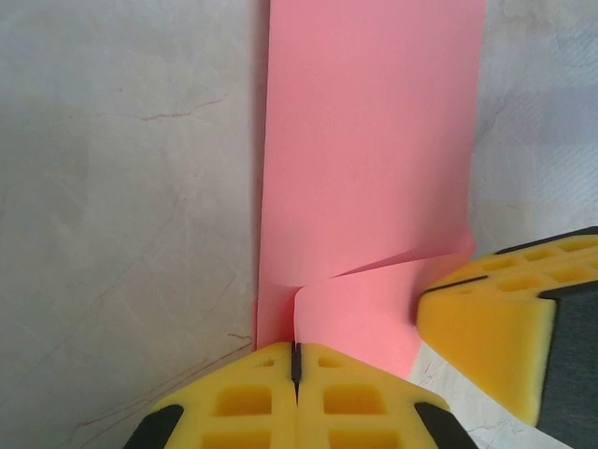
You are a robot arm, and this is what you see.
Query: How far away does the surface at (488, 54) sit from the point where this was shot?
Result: I'd say 14.0 cm.
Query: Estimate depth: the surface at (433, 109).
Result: Maybe 12.1 cm.
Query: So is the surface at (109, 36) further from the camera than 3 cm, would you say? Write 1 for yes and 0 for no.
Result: 1
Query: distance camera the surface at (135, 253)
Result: Around 6.8 cm.
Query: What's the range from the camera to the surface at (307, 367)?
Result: Approximately 7.6 cm.
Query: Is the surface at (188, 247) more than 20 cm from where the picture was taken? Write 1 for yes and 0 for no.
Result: 0
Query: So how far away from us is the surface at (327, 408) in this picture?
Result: That's 6.9 cm.
